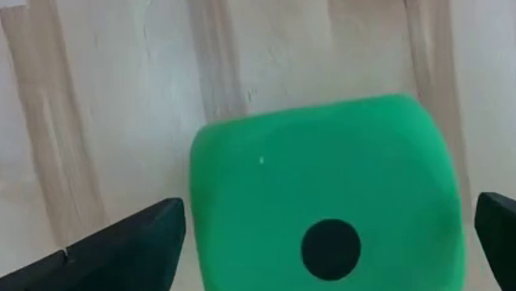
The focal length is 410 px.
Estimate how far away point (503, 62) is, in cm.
19.2
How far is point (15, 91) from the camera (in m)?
0.179
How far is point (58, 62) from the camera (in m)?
0.179
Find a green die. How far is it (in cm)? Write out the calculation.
Position in the image: (326, 199)
Opposite edges: (199, 257), (459, 219)
Size in pixels = √((459 − 199)² + (257 − 219)²) = 263 px
Actual size ≈ 7.3 cm
Depth = focal length × actual size ÷ size in pixels = 410 × 7.3 ÷ 263 = 11.4 cm
